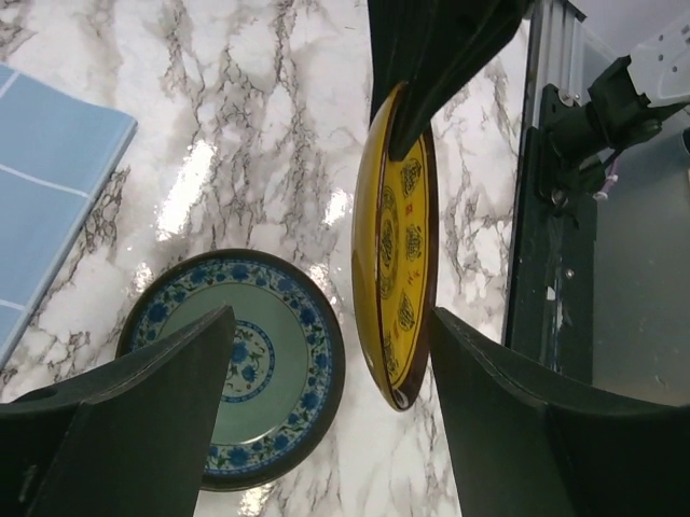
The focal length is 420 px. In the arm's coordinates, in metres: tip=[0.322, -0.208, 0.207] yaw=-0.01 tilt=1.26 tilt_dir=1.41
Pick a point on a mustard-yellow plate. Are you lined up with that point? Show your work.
Mustard-yellow plate: pixel (396, 196)
Where the gripper would land if it went straight down: (238, 365)
Gap right in the image: about 0.056 m
Gap up in the image: about 0.083 m
Image right, in the arm's axes = (cos(yaw), sin(yaw)) = (cos(-0.01), sin(-0.01)) = (1.000, -0.010)
Image up, in the arm's axes = (-sin(yaw), cos(yaw)) = (0.010, 1.000)
Move = gap right * image right + gap up * image up = 0.056 * (1.000, -0.010) + 0.083 * (0.010, 1.000) = (0.057, 0.082) m
Goal = tip + move = (0.322, -0.208) + (0.057, 0.082) = (0.379, -0.126) m
Distance to move = sqrt(0.057^2 + 0.082^2) = 0.100 m
Lined up (within 0.02 m)? 0.100 >= 0.02, so no
